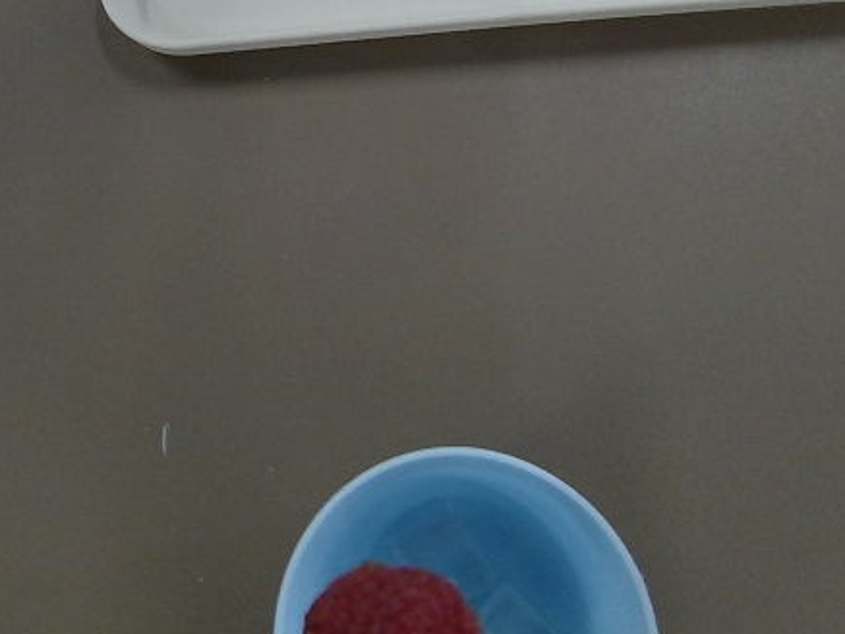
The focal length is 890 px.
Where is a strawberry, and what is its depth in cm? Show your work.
Pixel: (393, 625)
Opposite edges: (306, 620), (478, 620)
Size in the image = 478 - 306 = 172 px
Actual size ≈ 2.6 cm
Depth = focal length × actual size / size in the image = 890 × 2.6 / 172 = 13.5 cm
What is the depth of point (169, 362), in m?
0.29
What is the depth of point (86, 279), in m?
0.31
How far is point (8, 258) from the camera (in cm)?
31.7
